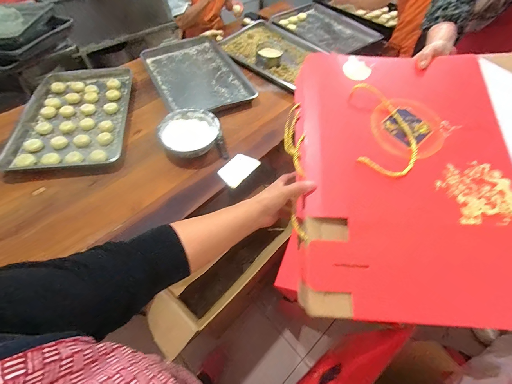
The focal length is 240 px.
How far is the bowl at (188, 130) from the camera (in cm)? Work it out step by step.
Endpoints: (157, 133), (221, 133)
Actual size ≈ 24.8 cm
Size in the image = 221 - 157 = 64 px
Distance from the camera = focal length · actual size / size in the image = 240 · 24.8 / 64 = 93.0 cm
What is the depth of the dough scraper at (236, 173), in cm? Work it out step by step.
Endpoints: (227, 186), (256, 159)
Actual size ≈ 14.5 cm
Size in the image = √((256 - 227)² + (186 - 159)²) = 40 px
Distance from the camera = focal length · actual size / size in the image = 240 · 14.5 / 40 = 87.0 cm
